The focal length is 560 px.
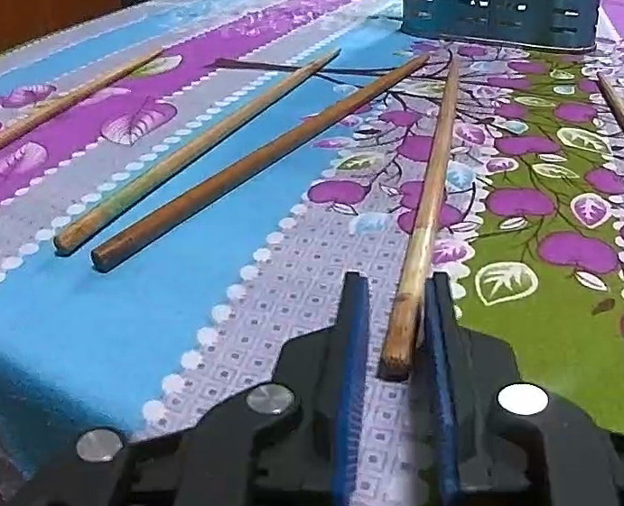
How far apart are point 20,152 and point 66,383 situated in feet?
0.527

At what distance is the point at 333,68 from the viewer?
315 millimetres

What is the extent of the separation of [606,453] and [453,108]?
0.205m

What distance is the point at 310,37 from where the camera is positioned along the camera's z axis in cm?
38.0

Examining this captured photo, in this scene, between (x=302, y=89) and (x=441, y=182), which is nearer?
(x=441, y=182)

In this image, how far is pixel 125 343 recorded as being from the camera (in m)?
0.133

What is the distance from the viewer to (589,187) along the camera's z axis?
17.9 cm

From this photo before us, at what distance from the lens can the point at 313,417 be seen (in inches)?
3.15

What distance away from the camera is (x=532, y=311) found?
0.430 ft

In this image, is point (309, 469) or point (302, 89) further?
point (302, 89)

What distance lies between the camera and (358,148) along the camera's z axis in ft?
0.713

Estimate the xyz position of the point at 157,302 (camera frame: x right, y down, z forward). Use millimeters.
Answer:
(-42, 14, 145)

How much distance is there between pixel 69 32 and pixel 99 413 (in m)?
0.473

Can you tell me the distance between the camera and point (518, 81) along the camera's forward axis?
280mm

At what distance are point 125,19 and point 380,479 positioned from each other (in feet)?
1.758

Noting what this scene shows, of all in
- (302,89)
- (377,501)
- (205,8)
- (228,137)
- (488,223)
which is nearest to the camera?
(377,501)

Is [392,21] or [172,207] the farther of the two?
[392,21]

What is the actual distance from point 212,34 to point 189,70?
0.101 meters

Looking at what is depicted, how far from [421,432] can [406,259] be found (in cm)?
5.8

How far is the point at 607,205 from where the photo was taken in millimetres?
169

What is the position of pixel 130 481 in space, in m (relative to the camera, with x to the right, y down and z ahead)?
(-0.026, 0.032, 0.069)

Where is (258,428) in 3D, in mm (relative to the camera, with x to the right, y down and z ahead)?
(-8, 25, 75)

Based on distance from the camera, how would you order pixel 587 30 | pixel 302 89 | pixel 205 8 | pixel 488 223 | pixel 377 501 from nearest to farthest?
pixel 377 501
pixel 488 223
pixel 302 89
pixel 587 30
pixel 205 8
